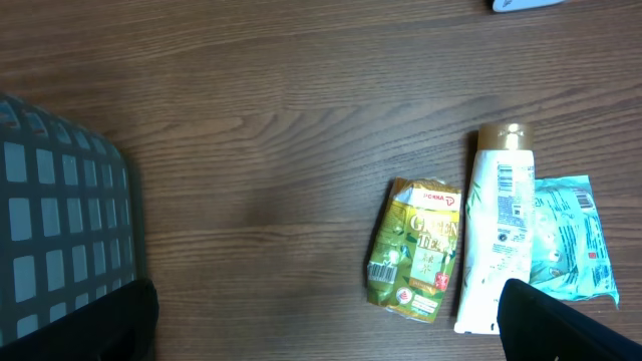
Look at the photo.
* **depth to point (422, 102) (centimeters):** 35.6
* **estimated depth of point (608, 100) (centimeters):** 34.4
* **point (608, 100) → point (527, 30) length (centimeters):** 11.4
* **point (74, 295) depth (from camera) (centimeters):** 23.5
